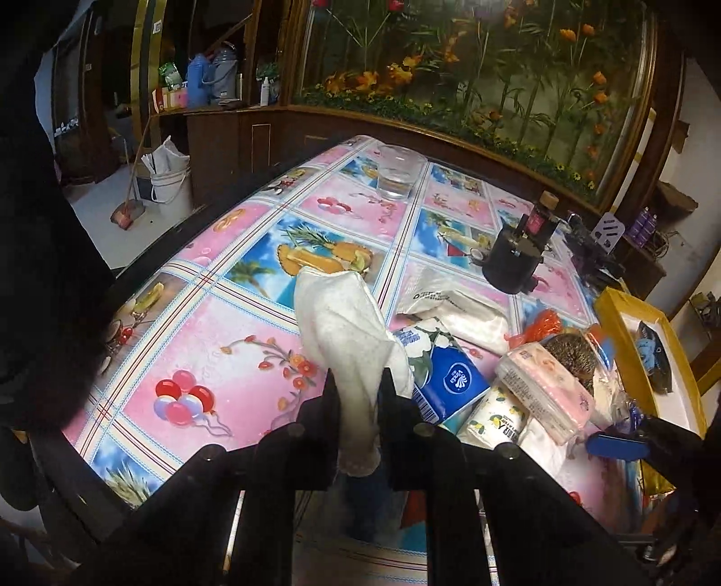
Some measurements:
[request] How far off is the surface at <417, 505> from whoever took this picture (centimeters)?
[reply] 13.6 centimeters
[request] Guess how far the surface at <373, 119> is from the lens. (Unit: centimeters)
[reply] 110.1 centimeters
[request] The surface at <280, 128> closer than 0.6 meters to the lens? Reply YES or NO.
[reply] NO
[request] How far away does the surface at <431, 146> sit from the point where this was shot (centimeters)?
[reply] 112.7 centimeters
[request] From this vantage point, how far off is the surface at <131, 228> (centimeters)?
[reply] 143.4 centimeters
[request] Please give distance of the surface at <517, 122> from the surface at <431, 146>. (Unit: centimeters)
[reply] 48.7 centimeters
